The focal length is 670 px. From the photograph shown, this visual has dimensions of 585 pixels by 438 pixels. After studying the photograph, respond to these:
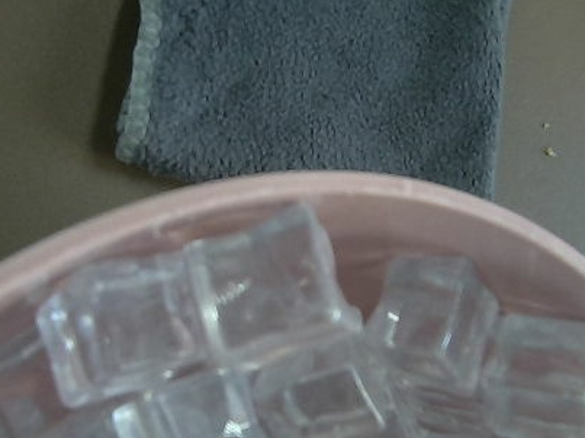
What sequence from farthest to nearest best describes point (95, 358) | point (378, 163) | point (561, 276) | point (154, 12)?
1. point (378, 163)
2. point (154, 12)
3. point (561, 276)
4. point (95, 358)

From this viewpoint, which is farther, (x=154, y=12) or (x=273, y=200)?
(x=154, y=12)

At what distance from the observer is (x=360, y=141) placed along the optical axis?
0.699 feet

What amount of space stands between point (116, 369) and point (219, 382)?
2.0 centimetres

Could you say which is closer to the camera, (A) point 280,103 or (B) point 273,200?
(B) point 273,200

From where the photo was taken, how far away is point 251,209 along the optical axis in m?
0.13

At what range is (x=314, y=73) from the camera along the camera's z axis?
0.21m

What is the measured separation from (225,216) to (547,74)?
185mm

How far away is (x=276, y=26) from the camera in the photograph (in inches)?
8.11

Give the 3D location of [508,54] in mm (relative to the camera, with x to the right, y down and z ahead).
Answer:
(82, -62, 254)

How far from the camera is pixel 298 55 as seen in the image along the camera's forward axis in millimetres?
208

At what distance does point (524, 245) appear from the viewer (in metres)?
0.14

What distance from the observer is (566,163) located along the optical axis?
263 mm

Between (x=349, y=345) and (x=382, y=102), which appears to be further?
(x=382, y=102)

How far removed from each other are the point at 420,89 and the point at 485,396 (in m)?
0.11

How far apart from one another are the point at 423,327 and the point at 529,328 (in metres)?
0.02

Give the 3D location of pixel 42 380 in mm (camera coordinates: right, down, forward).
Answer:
(-45, 29, 122)

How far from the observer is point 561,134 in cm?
26.2

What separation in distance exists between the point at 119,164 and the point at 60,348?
0.08 metres

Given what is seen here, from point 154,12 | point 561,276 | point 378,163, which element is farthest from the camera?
point 378,163

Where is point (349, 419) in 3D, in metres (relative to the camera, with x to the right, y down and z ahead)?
(0.012, 0.043, 0.142)

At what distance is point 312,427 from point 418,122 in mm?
117

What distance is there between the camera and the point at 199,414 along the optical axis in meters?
0.13
